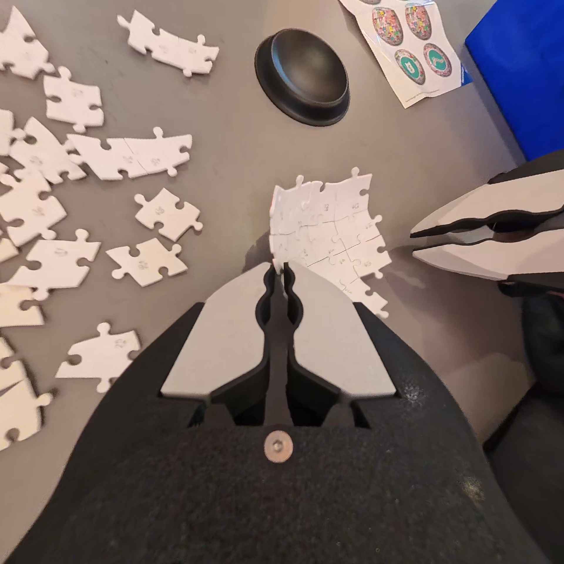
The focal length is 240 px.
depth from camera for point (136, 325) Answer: 5.3 inches
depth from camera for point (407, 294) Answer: 8.2 inches
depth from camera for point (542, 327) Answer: 9.3 inches
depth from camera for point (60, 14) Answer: 6.0 inches
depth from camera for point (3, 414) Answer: 4.3 inches
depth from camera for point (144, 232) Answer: 5.7 inches
